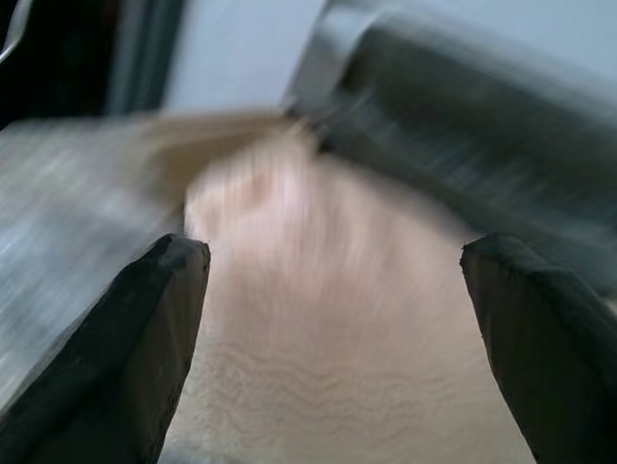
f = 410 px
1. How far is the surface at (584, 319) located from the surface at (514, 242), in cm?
Roughly 2.9 cm.
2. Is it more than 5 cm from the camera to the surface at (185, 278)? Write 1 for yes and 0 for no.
1
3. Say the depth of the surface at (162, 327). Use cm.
Roughly 6.7 cm.
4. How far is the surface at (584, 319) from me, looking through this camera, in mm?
Roughly 63 mm.
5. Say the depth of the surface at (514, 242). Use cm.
Roughly 9.0 cm.
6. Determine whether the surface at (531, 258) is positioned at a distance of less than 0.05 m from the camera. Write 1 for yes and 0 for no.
0
